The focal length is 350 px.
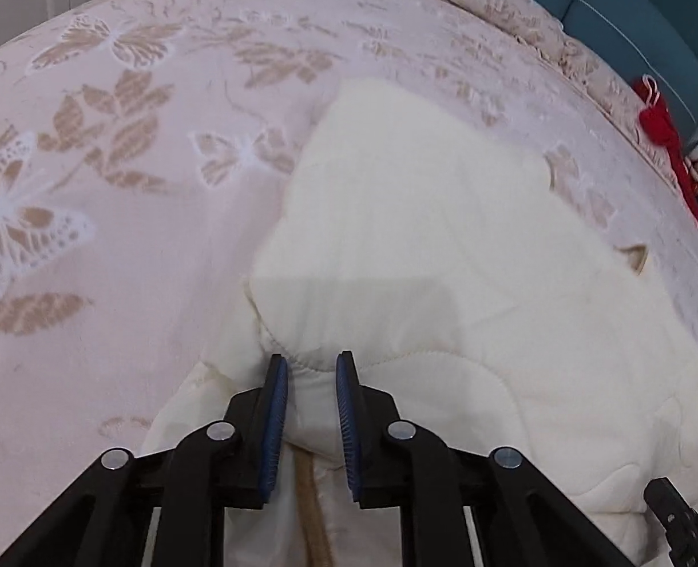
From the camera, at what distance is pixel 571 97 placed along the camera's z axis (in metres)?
0.699

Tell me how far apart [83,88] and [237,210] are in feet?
0.542

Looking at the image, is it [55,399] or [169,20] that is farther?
[169,20]

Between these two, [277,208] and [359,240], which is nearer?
[359,240]

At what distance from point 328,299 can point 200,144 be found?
12.5cm

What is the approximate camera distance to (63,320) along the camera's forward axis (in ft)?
0.367

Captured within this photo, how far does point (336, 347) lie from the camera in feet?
0.448

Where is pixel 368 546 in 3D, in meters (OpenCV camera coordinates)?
(0.011, 0.105, 0.112)

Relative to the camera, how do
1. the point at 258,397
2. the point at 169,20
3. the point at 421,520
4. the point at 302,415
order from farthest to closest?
the point at 169,20 > the point at 302,415 > the point at 258,397 > the point at 421,520

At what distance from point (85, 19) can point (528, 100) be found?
63.5cm

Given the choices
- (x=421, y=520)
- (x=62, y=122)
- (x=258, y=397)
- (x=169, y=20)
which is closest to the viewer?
(x=421, y=520)

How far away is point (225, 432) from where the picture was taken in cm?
7.3

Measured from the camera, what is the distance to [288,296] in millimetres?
136

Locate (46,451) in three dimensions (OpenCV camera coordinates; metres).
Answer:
(-0.113, 0.067, 0.086)

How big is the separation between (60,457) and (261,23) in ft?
1.334

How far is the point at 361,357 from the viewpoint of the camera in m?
0.139

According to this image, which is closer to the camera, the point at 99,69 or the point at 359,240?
the point at 359,240

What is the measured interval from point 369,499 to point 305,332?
0.077 meters

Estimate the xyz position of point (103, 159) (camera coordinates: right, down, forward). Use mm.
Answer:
(-136, -69, 153)

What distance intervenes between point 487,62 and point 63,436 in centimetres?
71.4

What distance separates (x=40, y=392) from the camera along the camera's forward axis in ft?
0.311

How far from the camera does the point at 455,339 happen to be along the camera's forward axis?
15.9 cm

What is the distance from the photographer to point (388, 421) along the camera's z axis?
0.086 metres
